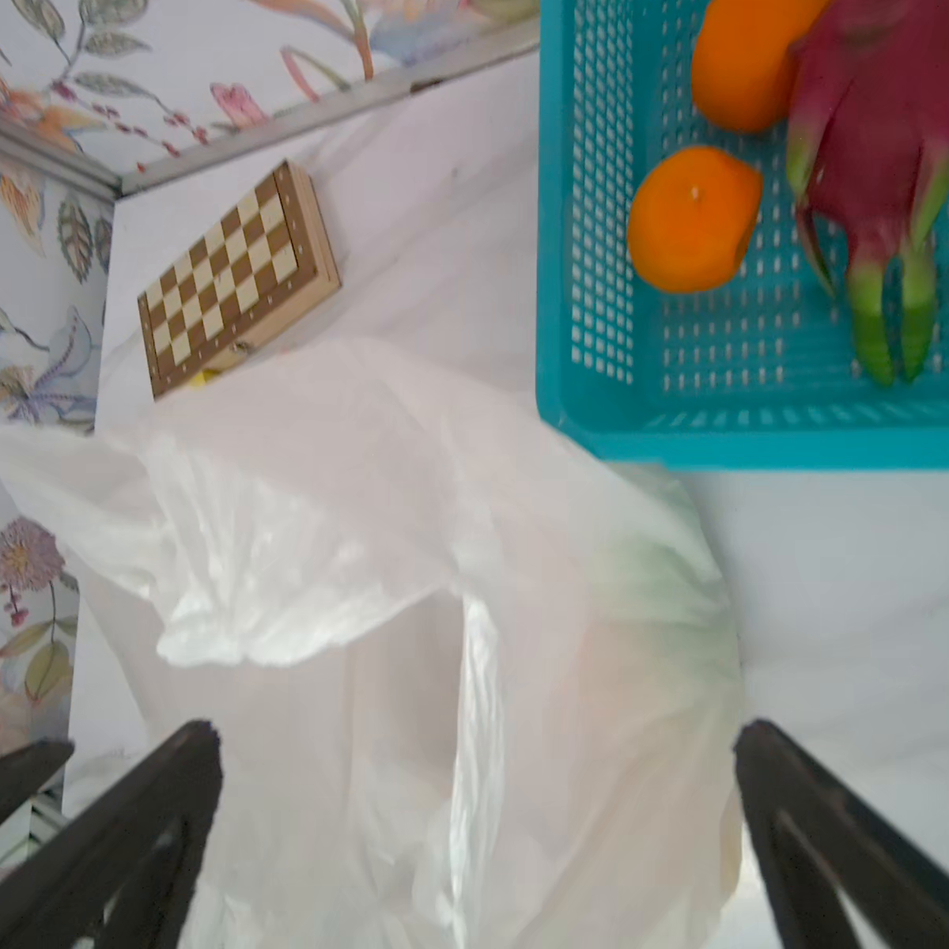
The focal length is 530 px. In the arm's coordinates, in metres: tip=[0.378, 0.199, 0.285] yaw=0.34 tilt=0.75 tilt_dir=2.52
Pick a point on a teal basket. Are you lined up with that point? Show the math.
Teal basket: at (571, 246)
Spot straight below the gripper: (671, 586)
Offset right in the image ≈ -0.029 m
Offset up in the image ≈ 0.175 m
Image right, in the arm's axes = (cos(yaw), sin(yaw)) = (cos(0.34), sin(0.34)) = (0.943, 0.333)
Image up, in the arm's axes = (-sin(yaw), cos(yaw)) = (-0.333, 0.943)
Move = offset right · image right + offset up · image up = -0.029 · (0.943, 0.333) + 0.175 · (-0.333, 0.943) = (-0.086, 0.155) m
Target = tip + move = (0.378, 0.199) + (-0.086, 0.155) = (0.292, 0.354) m
Distance to move = √((-0.086)² + 0.155²) = 0.177 m
Lined up (within 0.02 m)? 0.177 ≥ 0.02, so no
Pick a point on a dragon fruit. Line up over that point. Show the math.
Dragon fruit: at (883, 123)
Spot straight below the gripper: (671, 586)
Offset right in the image ≈ 0.109 m
Offset up in the image ≈ 0.197 m
Image right, in the arm's axes = (cos(yaw), sin(yaw)) = (cos(0.34), sin(0.34)) = (0.943, 0.333)
Image up, in the arm's axes = (-sin(yaw), cos(yaw)) = (-0.333, 0.943)
Move = offset right · image right + offset up · image up = 0.109 · (0.943, 0.333) + 0.197 · (-0.333, 0.943) = (0.037, 0.222) m
Target = tip + move = (0.378, 0.199) + (0.037, 0.222) = (0.415, 0.421) m
Distance to move = √(0.037² + 0.222²) = 0.225 m
Lined up before moving (within 0.02 m)? 0.225 ≥ 0.02, so no
